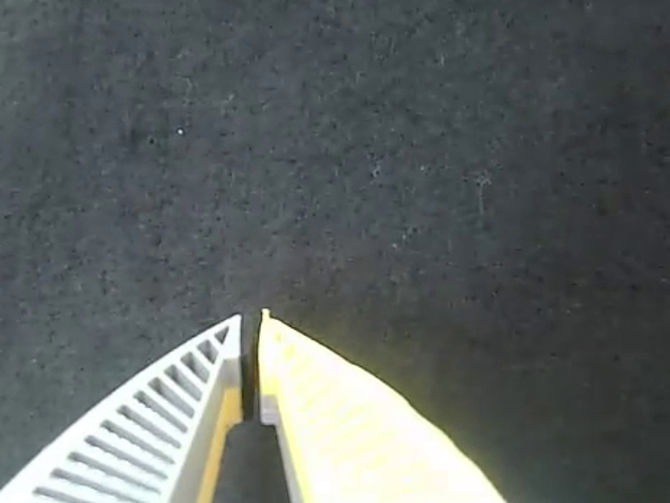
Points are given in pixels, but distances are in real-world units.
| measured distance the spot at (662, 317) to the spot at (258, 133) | 4.4 in. |
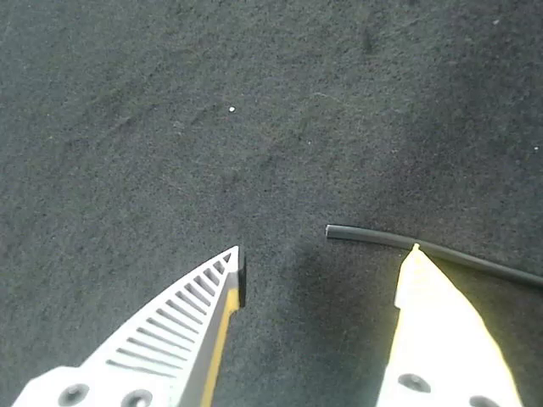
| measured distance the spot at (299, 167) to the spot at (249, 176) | 1.1 in. |
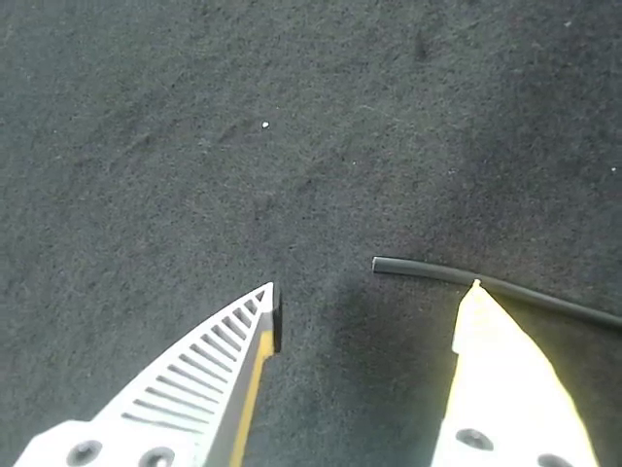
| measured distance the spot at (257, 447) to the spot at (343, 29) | 7.3 in. |
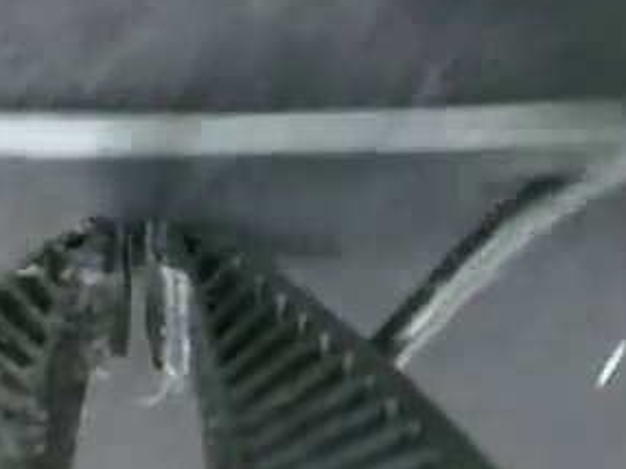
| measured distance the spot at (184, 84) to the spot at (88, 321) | 1.2 in. |
